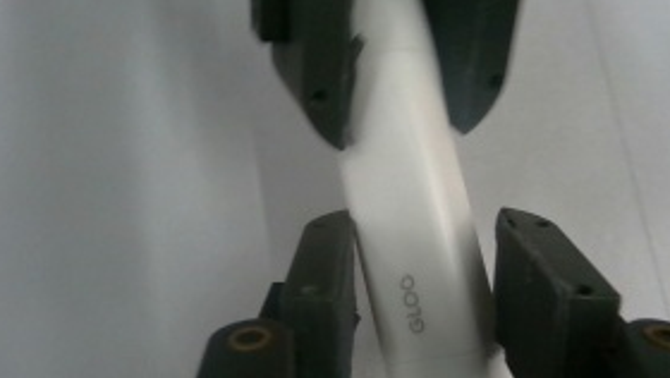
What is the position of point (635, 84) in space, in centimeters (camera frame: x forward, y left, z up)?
(17.5, -10.5, 3.6)

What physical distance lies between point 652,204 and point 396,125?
11.6cm

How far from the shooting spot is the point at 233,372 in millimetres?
62

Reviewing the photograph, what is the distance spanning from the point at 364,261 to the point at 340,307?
20 mm

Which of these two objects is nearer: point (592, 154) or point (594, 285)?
point (594, 285)

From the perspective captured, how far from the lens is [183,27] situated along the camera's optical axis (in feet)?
0.483

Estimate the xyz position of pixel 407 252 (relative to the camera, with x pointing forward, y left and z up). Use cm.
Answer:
(9.5, -1.4, -1.2)

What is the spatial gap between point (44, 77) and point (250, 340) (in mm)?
102

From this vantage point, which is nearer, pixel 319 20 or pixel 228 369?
pixel 228 369

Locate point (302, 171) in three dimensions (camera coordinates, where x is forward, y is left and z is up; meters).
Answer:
(0.142, 0.008, 0.005)

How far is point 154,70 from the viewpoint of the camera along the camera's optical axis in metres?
0.142

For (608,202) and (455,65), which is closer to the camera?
(455,65)

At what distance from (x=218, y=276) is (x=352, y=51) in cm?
6.6

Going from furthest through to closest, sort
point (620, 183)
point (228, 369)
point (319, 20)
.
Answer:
point (620, 183) → point (319, 20) → point (228, 369)

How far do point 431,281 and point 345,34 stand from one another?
0.144 ft

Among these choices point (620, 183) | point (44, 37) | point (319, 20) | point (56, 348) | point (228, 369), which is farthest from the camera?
point (620, 183)

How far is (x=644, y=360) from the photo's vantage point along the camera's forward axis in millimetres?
58

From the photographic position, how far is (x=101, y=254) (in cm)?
12.5

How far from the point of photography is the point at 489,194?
15.1cm

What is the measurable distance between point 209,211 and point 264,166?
19 mm

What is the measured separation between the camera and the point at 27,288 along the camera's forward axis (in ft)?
0.395

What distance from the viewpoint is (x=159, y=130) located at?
5.40 inches

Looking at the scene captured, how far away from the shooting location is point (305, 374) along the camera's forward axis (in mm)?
70
